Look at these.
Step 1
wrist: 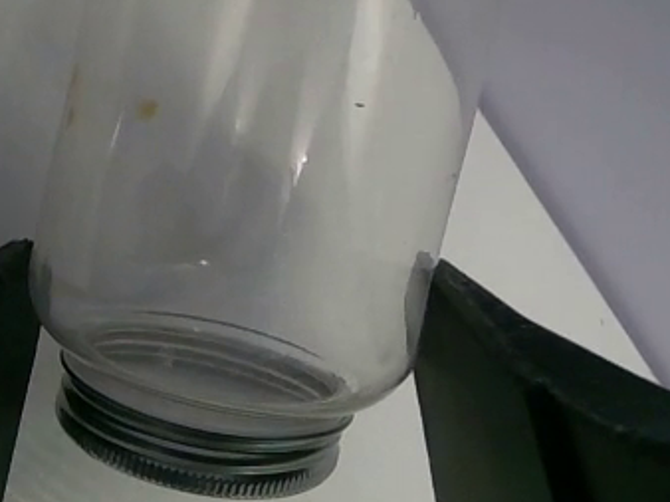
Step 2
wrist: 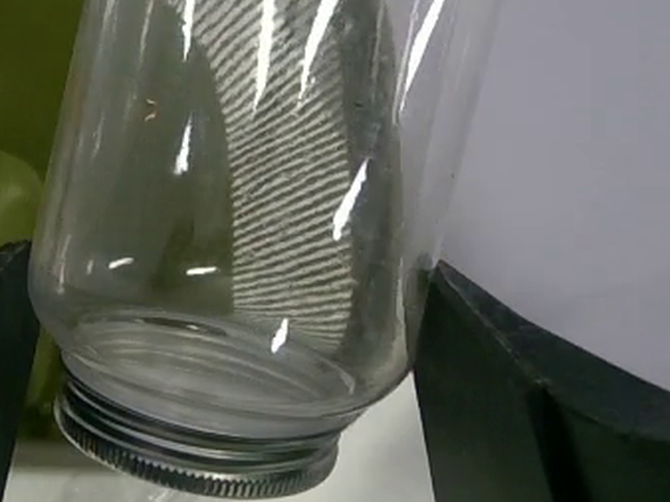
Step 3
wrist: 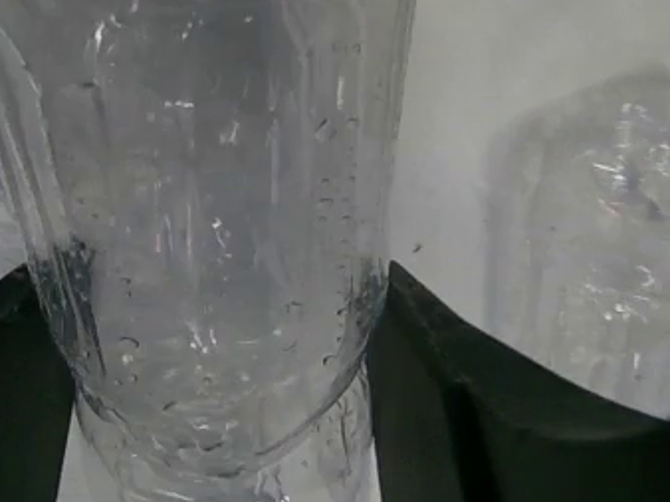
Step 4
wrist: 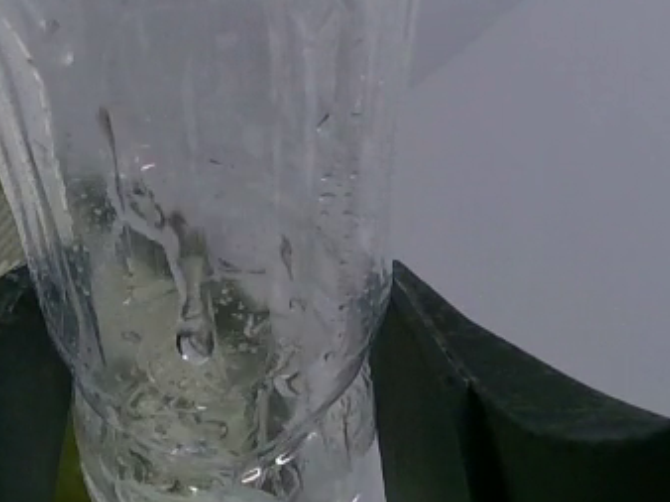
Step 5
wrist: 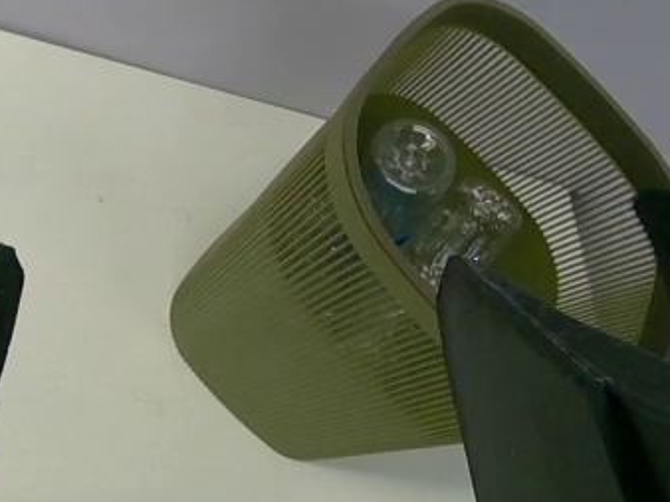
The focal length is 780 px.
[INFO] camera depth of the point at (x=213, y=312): 573 mm.
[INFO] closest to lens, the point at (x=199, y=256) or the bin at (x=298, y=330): The bin at (x=298, y=330).
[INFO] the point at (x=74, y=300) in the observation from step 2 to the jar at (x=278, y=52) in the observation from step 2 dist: 58 mm.
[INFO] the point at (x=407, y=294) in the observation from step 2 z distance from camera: 150 mm.
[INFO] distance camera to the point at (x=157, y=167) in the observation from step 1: 159 mm.
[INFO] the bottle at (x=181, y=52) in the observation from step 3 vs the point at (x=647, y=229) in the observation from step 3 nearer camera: The bottle at (x=181, y=52) in the observation from step 3.
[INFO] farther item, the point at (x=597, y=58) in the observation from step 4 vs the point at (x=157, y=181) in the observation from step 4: The point at (x=597, y=58) in the observation from step 4.
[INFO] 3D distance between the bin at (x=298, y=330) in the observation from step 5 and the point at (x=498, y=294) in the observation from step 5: 384 mm.
